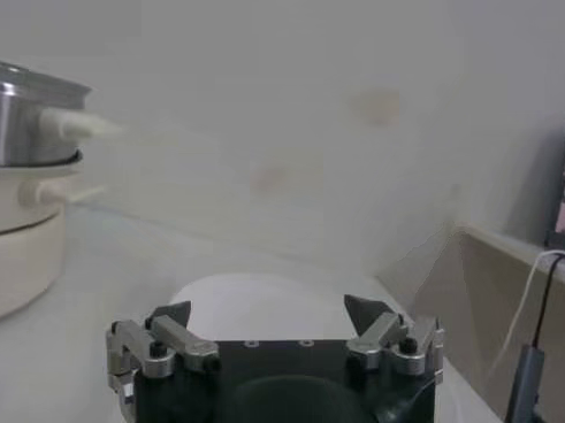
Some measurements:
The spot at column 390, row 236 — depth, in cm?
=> 76.5 cm
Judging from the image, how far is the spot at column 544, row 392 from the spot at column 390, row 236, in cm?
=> 53.4 cm
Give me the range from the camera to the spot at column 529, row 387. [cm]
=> 50.4 cm
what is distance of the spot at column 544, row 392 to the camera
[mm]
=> 887 mm
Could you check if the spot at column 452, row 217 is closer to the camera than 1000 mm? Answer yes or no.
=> yes
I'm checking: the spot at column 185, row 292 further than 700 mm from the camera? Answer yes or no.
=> no
